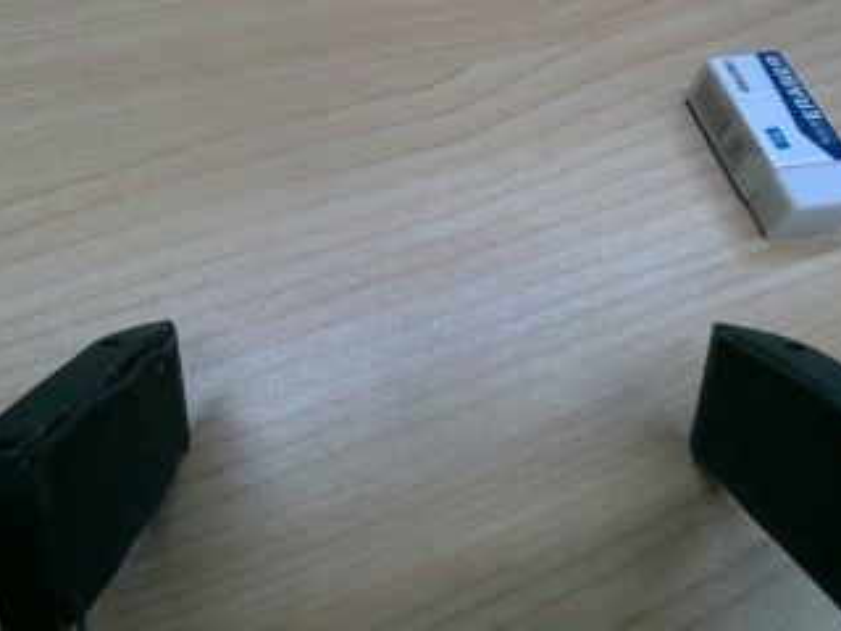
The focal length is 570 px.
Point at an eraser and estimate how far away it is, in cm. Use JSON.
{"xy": [779, 124], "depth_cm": 11.7}
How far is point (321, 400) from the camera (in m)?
0.10
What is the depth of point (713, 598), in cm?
8.7
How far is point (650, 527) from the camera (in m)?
0.09
